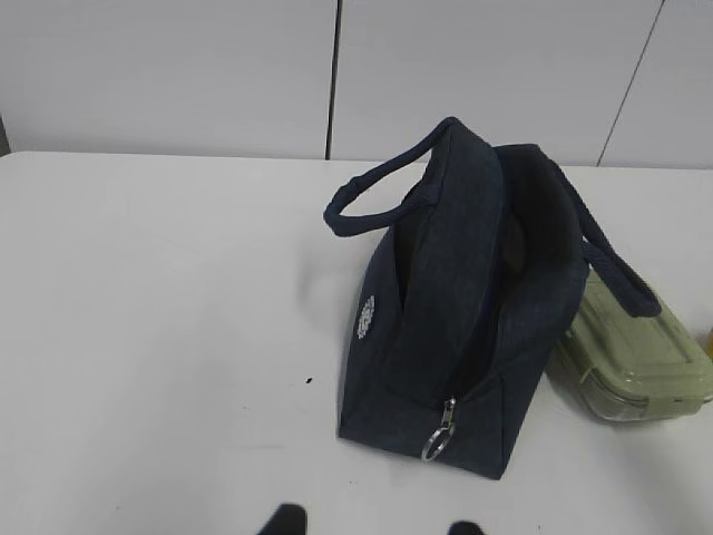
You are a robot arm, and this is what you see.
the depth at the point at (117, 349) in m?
0.466 m
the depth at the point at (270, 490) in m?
0.385 m
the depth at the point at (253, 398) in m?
0.443 m
